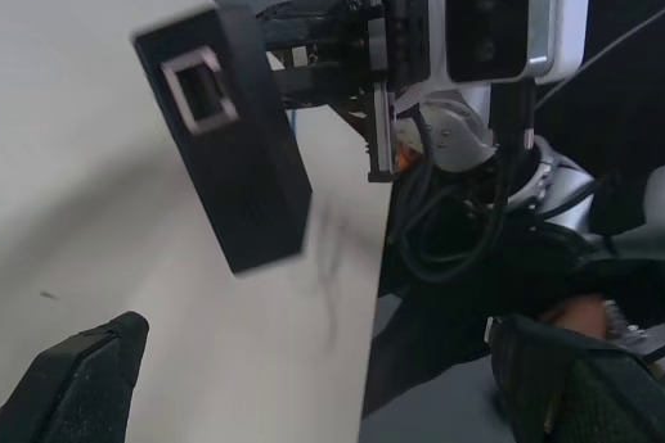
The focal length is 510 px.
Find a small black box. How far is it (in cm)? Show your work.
Location: (212, 81)
Edges: (190, 18), (280, 258)
Apparent size = √((280 - 190)² + (258 - 18)²) = 256 px
Real size ≈ 5.7 cm
Depth = focal length · real size / apparent size = 510 · 5.7 / 256 = 11.4 cm
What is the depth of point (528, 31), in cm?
15.7
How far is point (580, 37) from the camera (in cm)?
15.9
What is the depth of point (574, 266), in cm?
36.7
